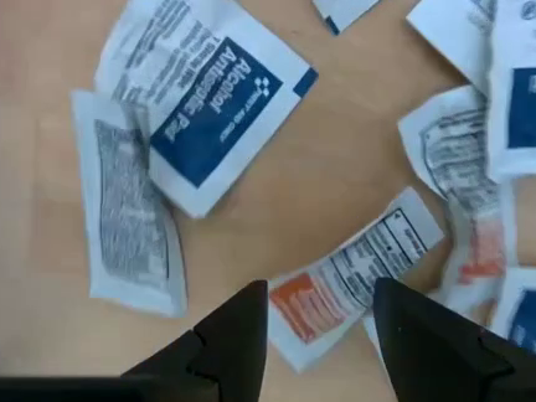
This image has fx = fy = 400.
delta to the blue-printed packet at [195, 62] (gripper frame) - left by 1 in / up by 2 in / forward by 1 in
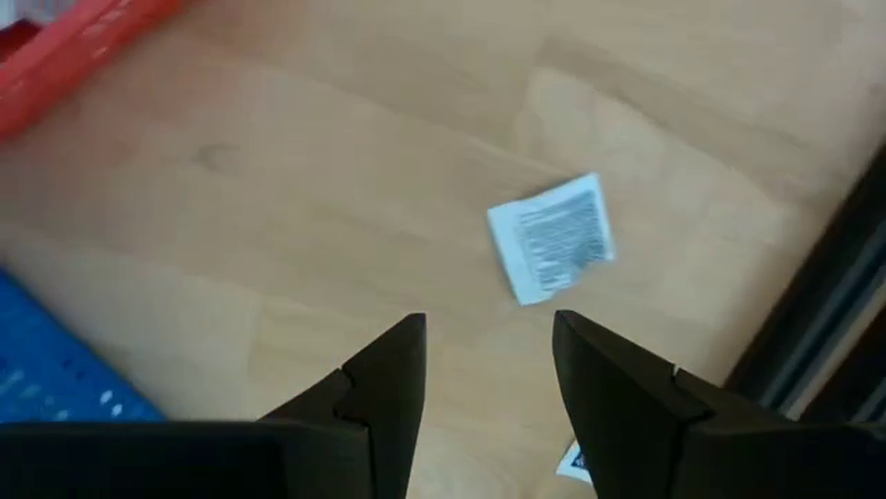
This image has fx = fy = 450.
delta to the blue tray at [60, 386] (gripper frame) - left by 6 in / down by 2 in / forward by 2 in
